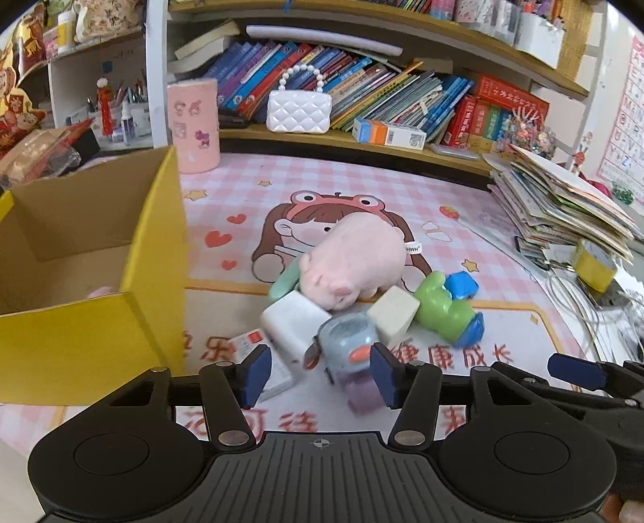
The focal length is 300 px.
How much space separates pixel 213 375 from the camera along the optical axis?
9.1 cm

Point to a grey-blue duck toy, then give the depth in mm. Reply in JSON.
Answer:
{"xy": [346, 334], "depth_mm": 203}

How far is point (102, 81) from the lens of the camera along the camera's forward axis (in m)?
0.426

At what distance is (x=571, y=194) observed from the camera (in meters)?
0.353

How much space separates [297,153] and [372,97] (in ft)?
0.678

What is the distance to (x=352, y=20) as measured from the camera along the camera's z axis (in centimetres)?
46.3

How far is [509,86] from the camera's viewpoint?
51.5 cm

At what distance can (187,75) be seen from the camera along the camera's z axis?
506 mm

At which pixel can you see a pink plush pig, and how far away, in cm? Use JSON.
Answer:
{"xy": [354, 258], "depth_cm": 26.2}

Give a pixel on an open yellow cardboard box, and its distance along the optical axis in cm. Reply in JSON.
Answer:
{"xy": [81, 334], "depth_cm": 12.7}

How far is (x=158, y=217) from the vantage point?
19.7 cm

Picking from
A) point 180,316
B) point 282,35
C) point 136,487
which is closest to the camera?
point 136,487

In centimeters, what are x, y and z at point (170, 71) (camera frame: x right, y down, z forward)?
(-32.8, -44.4, 46.9)

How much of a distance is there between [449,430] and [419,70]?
27.24 inches

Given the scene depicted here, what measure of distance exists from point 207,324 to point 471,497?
0.262 metres

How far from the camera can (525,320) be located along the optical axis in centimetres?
31.2

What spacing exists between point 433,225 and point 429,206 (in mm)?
63

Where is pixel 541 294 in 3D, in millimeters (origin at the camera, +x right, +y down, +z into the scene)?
(317, 24, 353)

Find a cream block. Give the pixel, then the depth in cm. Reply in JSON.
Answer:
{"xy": [395, 316], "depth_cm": 24.5}

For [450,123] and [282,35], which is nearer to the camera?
[282,35]

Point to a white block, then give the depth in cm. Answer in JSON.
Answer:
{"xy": [294, 322], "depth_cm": 24.6}

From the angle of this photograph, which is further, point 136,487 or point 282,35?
point 282,35

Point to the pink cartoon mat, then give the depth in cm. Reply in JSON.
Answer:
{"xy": [376, 176], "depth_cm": 54.8}
